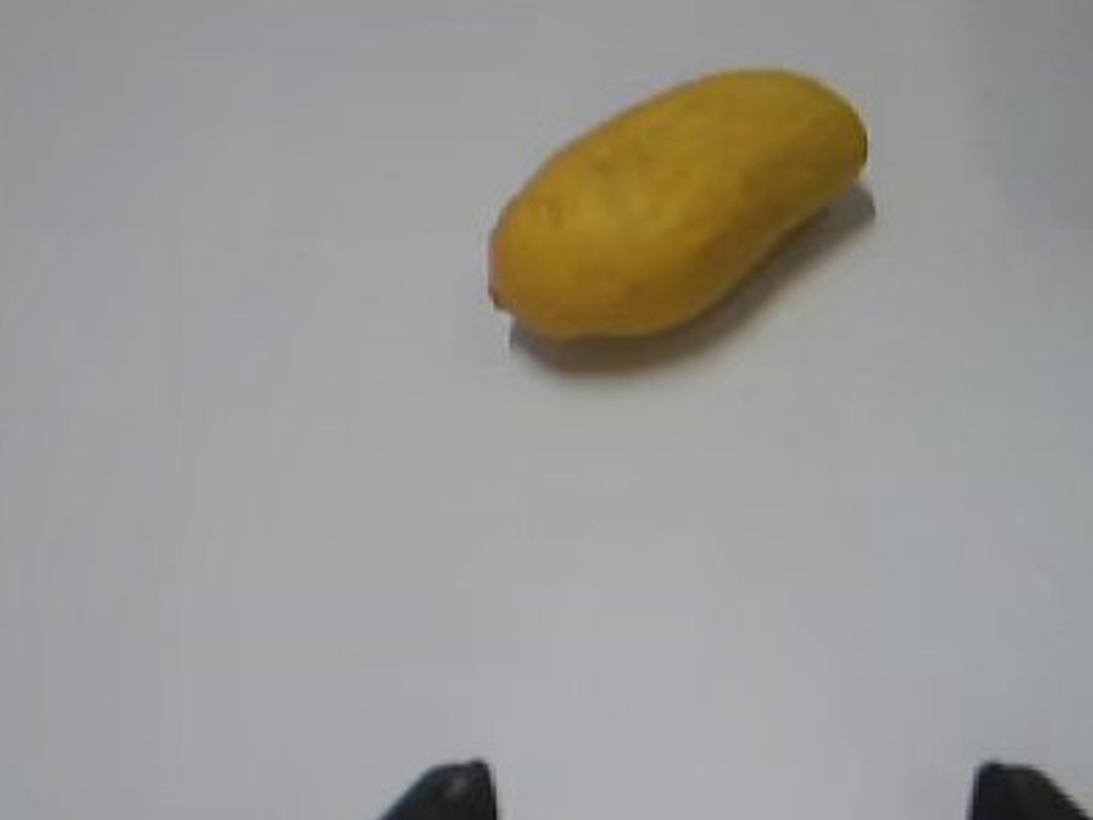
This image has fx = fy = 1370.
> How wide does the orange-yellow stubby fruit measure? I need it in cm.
~5.7 centimeters
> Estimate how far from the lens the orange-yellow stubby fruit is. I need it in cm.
~35.7 centimeters
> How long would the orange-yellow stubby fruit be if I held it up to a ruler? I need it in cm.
~10.8 centimeters
